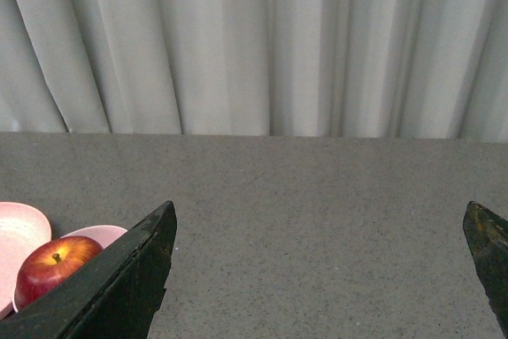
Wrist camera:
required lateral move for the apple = left
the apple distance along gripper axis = 14.6 centimetres
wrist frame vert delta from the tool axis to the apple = 19.7 centimetres down
